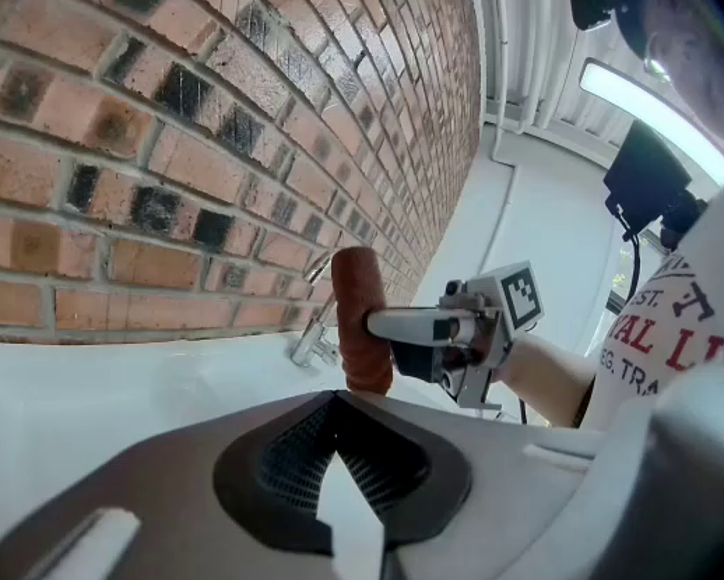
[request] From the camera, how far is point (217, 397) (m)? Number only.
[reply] 0.233
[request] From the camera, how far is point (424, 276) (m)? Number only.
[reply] 1.551
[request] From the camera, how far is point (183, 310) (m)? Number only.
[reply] 0.222
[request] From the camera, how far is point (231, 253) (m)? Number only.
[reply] 0.255
